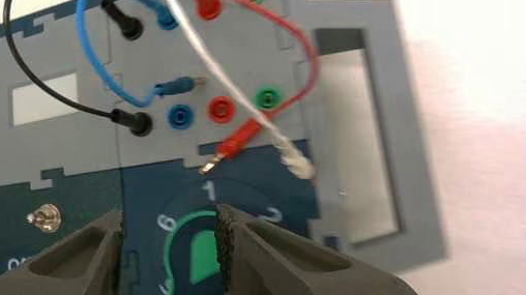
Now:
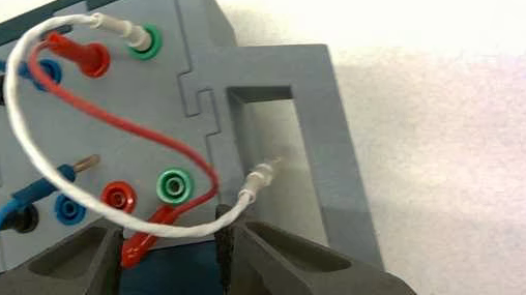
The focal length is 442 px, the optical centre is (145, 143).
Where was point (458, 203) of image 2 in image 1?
[487, 153]
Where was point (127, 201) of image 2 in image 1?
[229, 111]
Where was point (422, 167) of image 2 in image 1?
[459, 123]
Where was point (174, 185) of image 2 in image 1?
[267, 99]
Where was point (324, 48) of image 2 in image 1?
[391, 2]
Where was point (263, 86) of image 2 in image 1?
[343, 28]
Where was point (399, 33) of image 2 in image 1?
[445, 15]
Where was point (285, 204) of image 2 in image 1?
[340, 149]
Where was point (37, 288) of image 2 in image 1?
on the gripper
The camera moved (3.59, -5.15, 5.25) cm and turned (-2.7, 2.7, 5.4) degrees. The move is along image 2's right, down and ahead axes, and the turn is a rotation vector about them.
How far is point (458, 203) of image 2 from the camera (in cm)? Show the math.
In image 1: (487, 153)
Lens distortion: small
Corrected for the turn = (487, 153) rotated by (2.7, -2.7, -5.4) degrees = (454, 102)
Disparity in y = 102 - 203 = -101 px
Pixels from centre = 102 - 143 = -41 px
Depth = (focal length * move down - pixels from centre * move ahead) / disparity = (442 * (-5.15) - (-41) * 5.25) / (-101) = (-2276.3 - (-215.25)) / (-101) = -2061.05 / (-101) = 20.4 cm
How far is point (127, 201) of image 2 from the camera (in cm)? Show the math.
In image 1: (229, 111)
Lens distortion: small
Corrected for the turn = (229, 111) rotated by (2.7, -2.7, -5.4) degrees = (204, 84)
Disparity in y = 84 - 201 = -117 px
Pixels from centre = 84 - 143 = -59 px
Depth = (focal length * move down - pixels from centre * move ahead) / disparity = (442 * (-5.15) - (-59) * 5.25) / (-117) = (-2276.3 - (-309.75)) / (-117) = -1966.55 / (-117) = 16.8 cm
